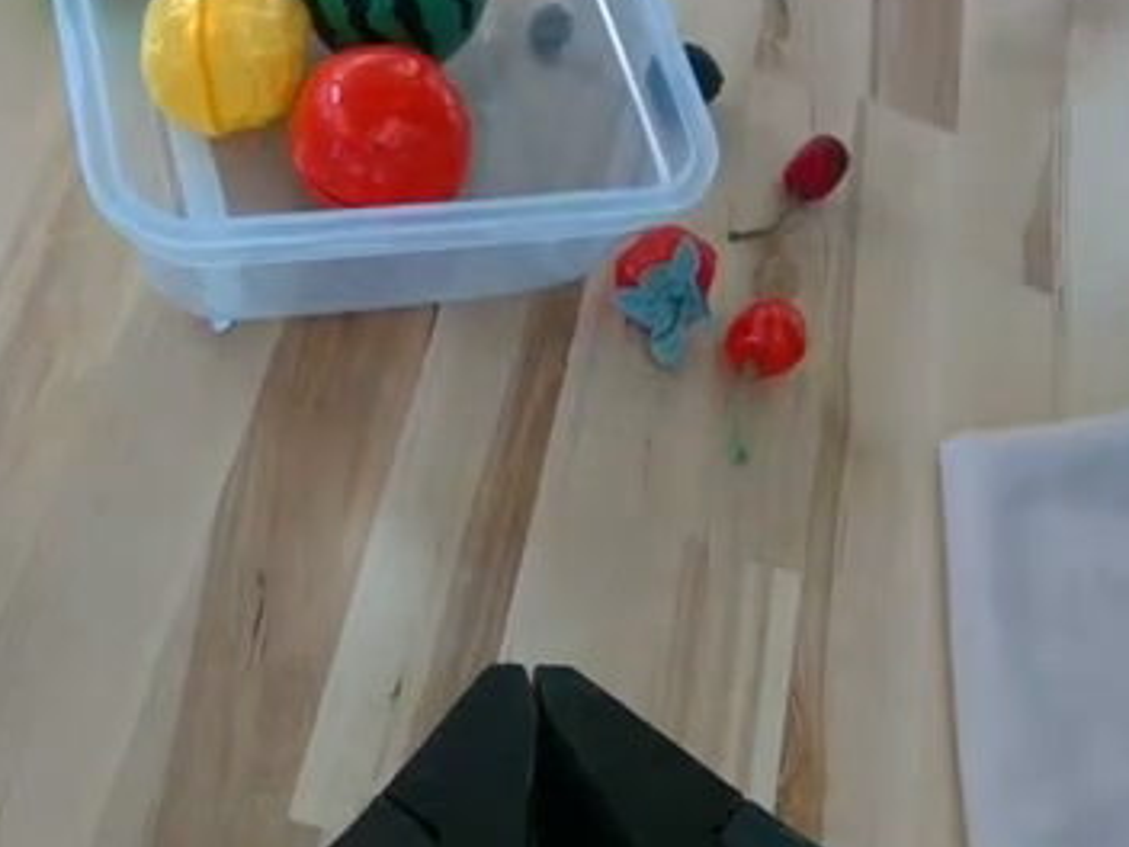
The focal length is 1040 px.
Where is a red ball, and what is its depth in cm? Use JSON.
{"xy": [376, 123], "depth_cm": 30.0}
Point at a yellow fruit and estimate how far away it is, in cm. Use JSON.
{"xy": [229, 20], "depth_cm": 30.4}
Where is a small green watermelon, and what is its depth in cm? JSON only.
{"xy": [399, 11], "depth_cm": 31.0}
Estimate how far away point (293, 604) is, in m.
0.281
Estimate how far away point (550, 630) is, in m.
0.295
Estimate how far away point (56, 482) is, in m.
0.278
